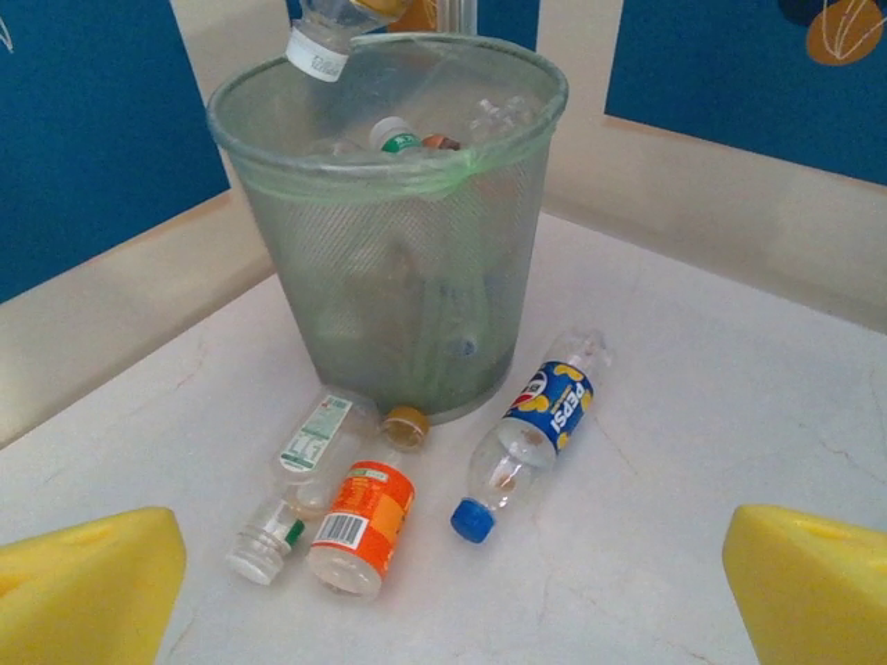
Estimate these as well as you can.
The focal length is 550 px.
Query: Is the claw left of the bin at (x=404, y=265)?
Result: no
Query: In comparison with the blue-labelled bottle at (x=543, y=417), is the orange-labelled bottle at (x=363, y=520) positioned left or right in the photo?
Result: left
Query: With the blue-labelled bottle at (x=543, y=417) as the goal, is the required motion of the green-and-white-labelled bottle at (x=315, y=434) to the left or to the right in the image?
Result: right
